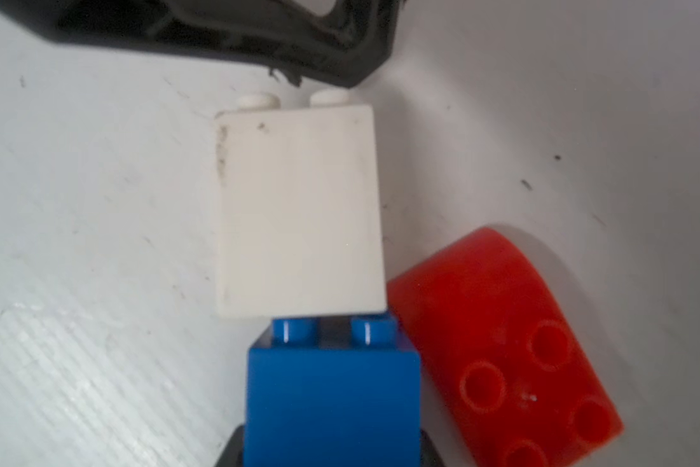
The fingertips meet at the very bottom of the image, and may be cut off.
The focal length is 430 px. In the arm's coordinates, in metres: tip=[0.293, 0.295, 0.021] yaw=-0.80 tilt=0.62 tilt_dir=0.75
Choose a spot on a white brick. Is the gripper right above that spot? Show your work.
White brick: at (298, 209)
Going straight down, the gripper lands at: (327, 450)
Gap right in the image ≈ -0.006 m
Gap up in the image ≈ 0.048 m
Image right, in the arm's axes = (cos(yaw), sin(yaw)) = (cos(-0.80), sin(-0.80)) = (0.697, -0.717)
Image up, in the arm's axes = (-sin(yaw), cos(yaw)) = (0.717, 0.697)
Move = gap right * image right + gap up * image up = -0.006 * (0.697, -0.717) + 0.048 * (0.717, 0.697) = (0.030, 0.038) m
Goal = tip + move = (0.293, 0.295) + (0.030, 0.038) = (0.323, 0.333) m
Length of the move = sqrt(0.030^2 + 0.038^2) = 0.048 m
Lined up (within 0.02 m)? 0.048 >= 0.02, so no
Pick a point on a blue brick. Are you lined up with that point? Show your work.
Blue brick: at (333, 406)
Going straight down, the gripper lands at: (327, 450)
Gap right in the image ≈ 0.001 m
Gap up in the image ≈ 0.013 m
Image right, in the arm's axes = (cos(yaw), sin(yaw)) = (cos(-0.80), sin(-0.80)) = (0.697, -0.717)
Image up, in the arm's axes = (-sin(yaw), cos(yaw)) = (0.717, 0.697)
Move = gap right * image right + gap up * image up = 0.001 * (0.697, -0.717) + 0.013 * (0.717, 0.697) = (0.010, 0.008) m
Goal = tip + move = (0.293, 0.295) + (0.010, 0.008) = (0.303, 0.303) m
Length of the move = sqrt(0.010^2 + 0.008^2) = 0.013 m
Lined up (within 0.02 m)? 0.013 < 0.02, so yes
